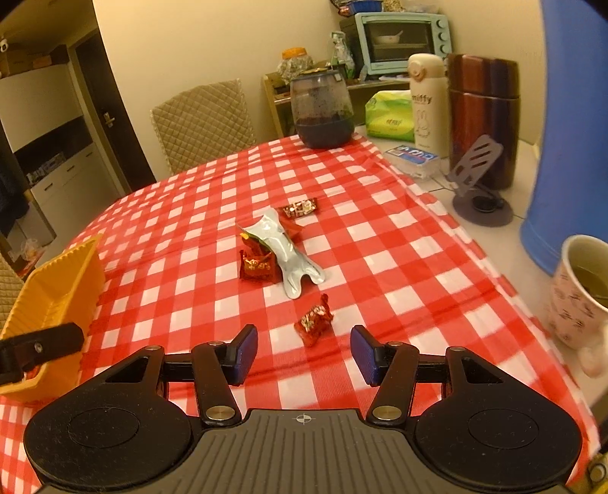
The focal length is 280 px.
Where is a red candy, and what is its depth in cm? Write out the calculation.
Position in the image: (317, 319)
Opposite edges: (307, 312), (326, 330)
Apparent size = sqrt((326 - 307)^2 + (330 - 312)^2) = 26 px
Physical size ≈ 2.3 cm
Distance = focal length * physical size / apparent size = 280 * 2.3 / 26 = 24.8 cm
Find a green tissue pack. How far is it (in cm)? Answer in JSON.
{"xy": [389, 115], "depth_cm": 52.4}
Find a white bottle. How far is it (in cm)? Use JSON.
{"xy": [425, 67], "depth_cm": 34.2}
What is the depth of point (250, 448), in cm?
4.6
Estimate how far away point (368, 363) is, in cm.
9.8
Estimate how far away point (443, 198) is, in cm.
35.4
